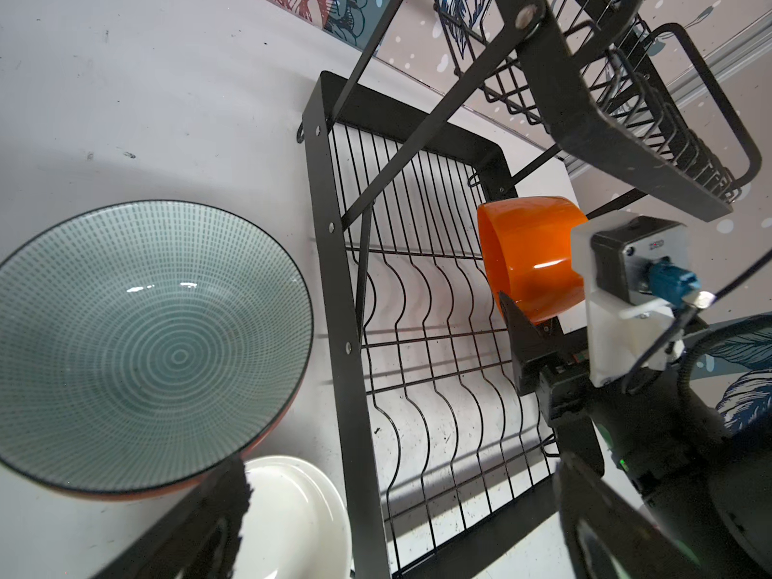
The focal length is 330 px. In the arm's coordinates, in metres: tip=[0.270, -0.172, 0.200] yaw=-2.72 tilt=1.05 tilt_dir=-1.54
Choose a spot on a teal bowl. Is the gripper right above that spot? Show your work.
Teal bowl: at (132, 351)
Spot straight below the gripper: (264, 465)
Gap right in the picture ≈ -0.079 m
Gap up in the picture ≈ 0.046 m
Picture right, in the arm's axes = (cos(yaw), sin(yaw)) = (cos(-2.72), sin(-2.72)) = (-0.912, -0.409)
Picture up, in the arm's axes = (-sin(yaw), cos(yaw)) = (0.409, -0.912)
Move = gap right × picture right + gap up × picture up = -0.079 × (-0.912, -0.409) + 0.046 × (0.409, -0.912) = (0.091, -0.010) m
Goal = tip + move = (0.270, -0.172) + (0.091, -0.010) = (0.361, -0.182) m
Length of the move = √(0.091² + (-0.010)²) = 0.092 m
Lined up (within 0.02 m)? 0.092 ≥ 0.02, so no
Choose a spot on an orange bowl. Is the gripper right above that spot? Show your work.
Orange bowl: at (524, 226)
Spot straight below the gripper: (264, 465)
Gap right in the picture ≈ 0.146 m
Gap up in the picture ≈ 0.158 m
Picture right, in the arm's axes = (cos(yaw), sin(yaw)) = (cos(-2.72), sin(-2.72)) = (-0.912, -0.409)
Picture up, in the arm's axes = (-sin(yaw), cos(yaw)) = (0.409, -0.912)
Move = gap right × picture right + gap up × picture up = 0.146 × (-0.912, -0.409) + 0.158 × (0.409, -0.912) = (-0.069, -0.204) m
Goal = tip + move = (0.270, -0.172) + (-0.069, -0.204) = (0.201, -0.376) m
Length of the move = √((-0.069)² + (-0.204)²) = 0.215 m
Lined up (within 0.02 m)? 0.215 ≥ 0.02, so no
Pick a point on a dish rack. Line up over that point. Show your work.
Dish rack: at (454, 493)
Spot straight below the gripper: (264, 465)
Gap right in the picture ≈ 0.189 m
Gap up in the picture ≈ -0.026 m
Picture right, in the arm's axes = (cos(yaw), sin(yaw)) = (cos(-2.72), sin(-2.72)) = (-0.912, -0.409)
Picture up, in the arm's axes = (-sin(yaw), cos(yaw)) = (0.409, -0.912)
Move = gap right × picture right + gap up × picture up = 0.189 × (-0.912, -0.409) + (-0.026) × (0.409, -0.912) = (-0.183, -0.054) m
Goal = tip + move = (0.270, -0.172) + (-0.183, -0.054) = (0.087, -0.226) m
Length of the move = √((-0.183)² + (-0.054)²) = 0.191 m
Lined up to begin with (within 0.02 m)? 0.191 ≥ 0.02, so no
